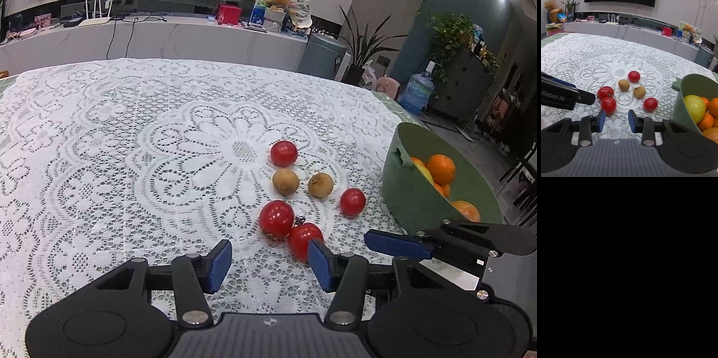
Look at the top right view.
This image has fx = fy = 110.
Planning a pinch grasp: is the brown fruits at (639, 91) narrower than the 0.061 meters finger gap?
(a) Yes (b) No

(a) Yes

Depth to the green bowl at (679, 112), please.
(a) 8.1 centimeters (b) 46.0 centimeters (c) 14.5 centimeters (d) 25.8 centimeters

(c) 14.5 centimeters

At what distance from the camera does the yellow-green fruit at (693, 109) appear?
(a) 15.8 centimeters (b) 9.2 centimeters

(a) 15.8 centimeters

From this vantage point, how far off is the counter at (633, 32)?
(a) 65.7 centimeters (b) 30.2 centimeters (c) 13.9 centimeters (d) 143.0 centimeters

(d) 143.0 centimeters

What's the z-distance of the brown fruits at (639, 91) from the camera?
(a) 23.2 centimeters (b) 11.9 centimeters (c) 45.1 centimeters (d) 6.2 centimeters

(a) 23.2 centimeters

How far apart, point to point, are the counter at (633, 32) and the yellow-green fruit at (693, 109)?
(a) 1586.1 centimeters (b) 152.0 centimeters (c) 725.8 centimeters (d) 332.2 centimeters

(b) 152.0 centimeters

